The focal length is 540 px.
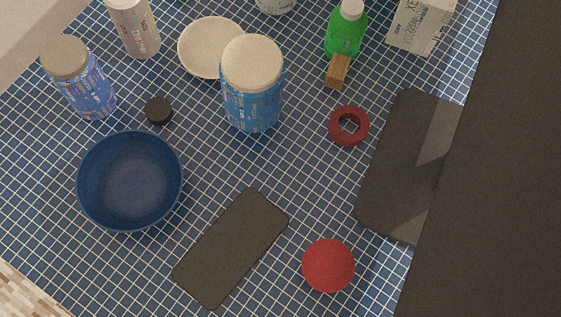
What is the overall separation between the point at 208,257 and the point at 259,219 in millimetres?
83

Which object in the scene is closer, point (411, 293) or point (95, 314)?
point (411, 293)

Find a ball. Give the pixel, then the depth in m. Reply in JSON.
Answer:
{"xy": [328, 265], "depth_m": 0.634}

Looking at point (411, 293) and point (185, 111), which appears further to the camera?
point (185, 111)

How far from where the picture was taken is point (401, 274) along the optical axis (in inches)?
27.56

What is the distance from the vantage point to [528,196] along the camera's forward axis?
14.18 inches

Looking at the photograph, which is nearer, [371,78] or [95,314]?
[95,314]

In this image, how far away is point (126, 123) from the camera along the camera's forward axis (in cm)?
75.3

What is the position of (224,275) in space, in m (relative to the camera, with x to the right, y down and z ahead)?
(-0.072, 0.149, 0.683)

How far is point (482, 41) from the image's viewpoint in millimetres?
815

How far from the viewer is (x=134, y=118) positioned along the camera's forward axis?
2.478 feet

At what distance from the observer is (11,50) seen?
3.273 feet

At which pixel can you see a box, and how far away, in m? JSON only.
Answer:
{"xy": [421, 19], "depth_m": 0.727}

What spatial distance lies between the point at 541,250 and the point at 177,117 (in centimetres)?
54.9

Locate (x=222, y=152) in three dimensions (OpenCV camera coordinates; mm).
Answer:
(-81, -8, 744)

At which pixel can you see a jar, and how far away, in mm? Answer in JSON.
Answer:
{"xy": [78, 76], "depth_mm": 638}

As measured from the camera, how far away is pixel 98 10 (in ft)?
2.651

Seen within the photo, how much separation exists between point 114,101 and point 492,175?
1.684 ft

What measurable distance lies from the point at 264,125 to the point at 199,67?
0.137 metres

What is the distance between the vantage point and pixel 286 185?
732 millimetres
